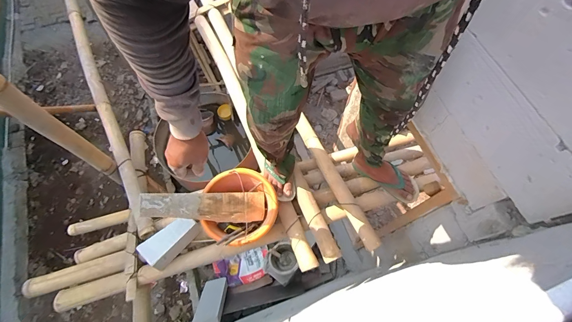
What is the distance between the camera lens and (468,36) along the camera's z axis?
70.3 cm

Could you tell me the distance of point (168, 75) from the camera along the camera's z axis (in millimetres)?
452

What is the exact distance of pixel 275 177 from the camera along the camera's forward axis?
3.566ft

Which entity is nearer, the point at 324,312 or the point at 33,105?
the point at 33,105

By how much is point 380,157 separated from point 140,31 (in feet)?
2.947

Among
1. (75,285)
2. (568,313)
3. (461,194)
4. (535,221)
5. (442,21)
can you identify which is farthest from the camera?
(75,285)

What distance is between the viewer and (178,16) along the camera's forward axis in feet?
1.334

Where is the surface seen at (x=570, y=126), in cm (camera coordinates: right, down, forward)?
(53.9, -6.6, 55.0)

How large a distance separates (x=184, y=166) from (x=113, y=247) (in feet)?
2.407

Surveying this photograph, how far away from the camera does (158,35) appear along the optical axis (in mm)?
390

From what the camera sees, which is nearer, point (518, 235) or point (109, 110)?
point (518, 235)

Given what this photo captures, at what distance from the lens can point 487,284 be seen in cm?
96.1

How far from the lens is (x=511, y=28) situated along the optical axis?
604 millimetres

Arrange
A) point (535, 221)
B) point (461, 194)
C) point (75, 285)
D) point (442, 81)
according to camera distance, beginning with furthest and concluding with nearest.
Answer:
point (75, 285) → point (461, 194) → point (442, 81) → point (535, 221)

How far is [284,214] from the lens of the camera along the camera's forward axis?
1.083m

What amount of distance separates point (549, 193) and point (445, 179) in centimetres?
32.4

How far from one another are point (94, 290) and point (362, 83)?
112.3 centimetres

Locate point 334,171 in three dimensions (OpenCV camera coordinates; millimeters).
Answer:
(189, 41, 1136)

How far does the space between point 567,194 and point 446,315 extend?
2.105 ft

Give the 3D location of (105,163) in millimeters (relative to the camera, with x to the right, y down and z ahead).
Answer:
(-675, 10, 1086)

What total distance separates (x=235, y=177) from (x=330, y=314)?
2.504 feet

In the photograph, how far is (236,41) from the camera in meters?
0.550

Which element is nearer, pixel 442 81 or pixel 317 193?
pixel 442 81
